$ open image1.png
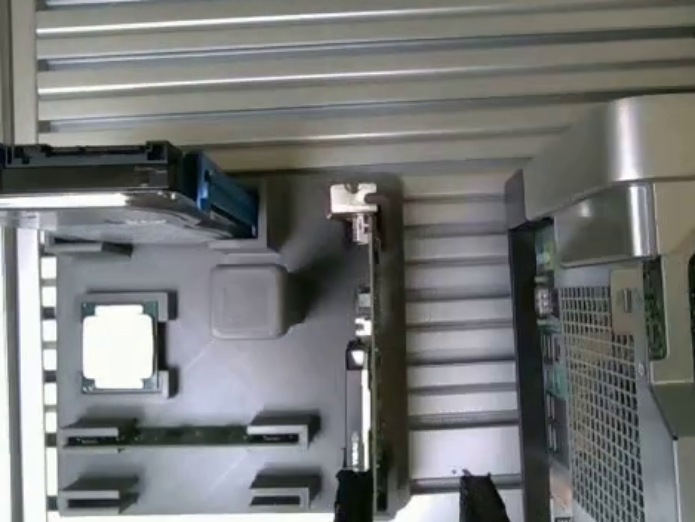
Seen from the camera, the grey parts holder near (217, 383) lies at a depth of 0.365 metres.
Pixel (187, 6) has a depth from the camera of 0.384 metres.
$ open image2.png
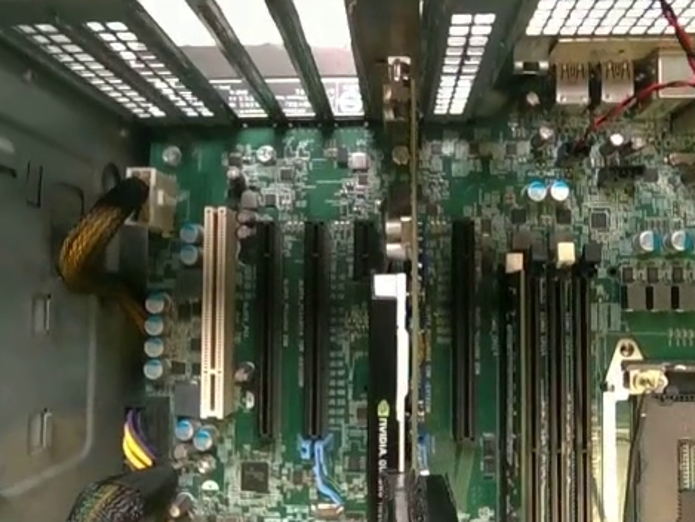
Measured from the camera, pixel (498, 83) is 0.236 metres away.
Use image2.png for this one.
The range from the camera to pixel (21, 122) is 0.185 metres.
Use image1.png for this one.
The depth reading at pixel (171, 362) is 0.367 metres.
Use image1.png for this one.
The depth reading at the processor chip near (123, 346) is 0.355 metres.
